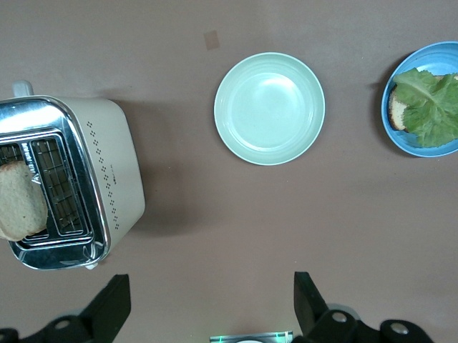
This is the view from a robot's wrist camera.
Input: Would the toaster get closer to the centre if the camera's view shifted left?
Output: yes
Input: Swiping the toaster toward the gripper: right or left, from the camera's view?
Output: right
